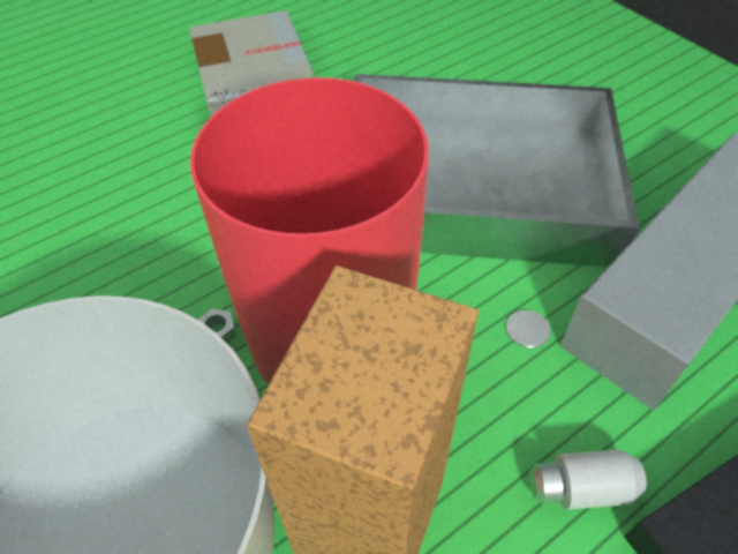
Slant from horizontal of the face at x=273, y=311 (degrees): 89 deg
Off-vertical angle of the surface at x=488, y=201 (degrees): 90 deg
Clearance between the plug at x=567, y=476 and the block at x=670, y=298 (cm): 4 centimetres
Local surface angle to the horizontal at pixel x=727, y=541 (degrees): 0 deg
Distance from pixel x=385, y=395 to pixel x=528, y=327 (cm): 21 centimetres
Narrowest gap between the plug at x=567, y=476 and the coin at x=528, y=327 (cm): 7 centimetres
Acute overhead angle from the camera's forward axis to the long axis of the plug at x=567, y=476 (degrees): 86 deg
